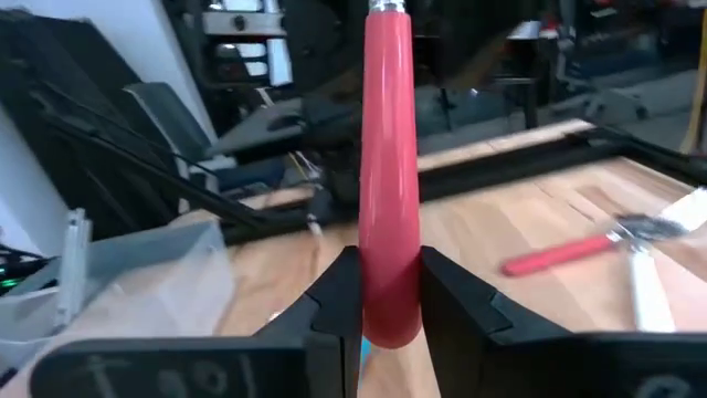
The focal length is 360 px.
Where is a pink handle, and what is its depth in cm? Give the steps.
Pixel: (531, 263)
Edge pixels: (502, 271), (611, 240)
Size in pixels = √((611 − 502)² + (271 − 240)²) = 113 px
Actual size ≈ 10.2 cm
Depth = focal length × actual size / size in pixels = 360 × 10.2 / 113 = 32.5 cm
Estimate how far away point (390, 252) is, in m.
0.10
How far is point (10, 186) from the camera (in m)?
1.58
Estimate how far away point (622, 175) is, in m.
0.42
